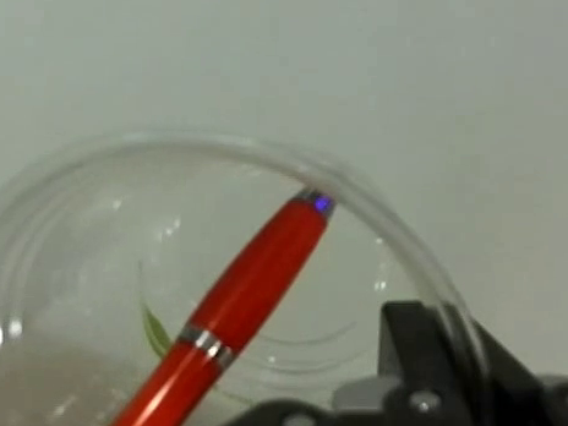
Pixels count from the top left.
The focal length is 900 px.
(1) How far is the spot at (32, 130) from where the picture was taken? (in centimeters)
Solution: approximately 32.2 cm
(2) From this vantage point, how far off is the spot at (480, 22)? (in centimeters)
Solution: approximately 30.2 cm
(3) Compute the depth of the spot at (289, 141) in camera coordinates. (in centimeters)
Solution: approximately 31.6 cm
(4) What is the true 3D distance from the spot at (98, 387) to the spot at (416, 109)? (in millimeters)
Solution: approximately 141 mm
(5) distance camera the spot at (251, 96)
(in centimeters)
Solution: approximately 31.4 cm
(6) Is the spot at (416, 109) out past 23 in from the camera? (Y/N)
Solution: N
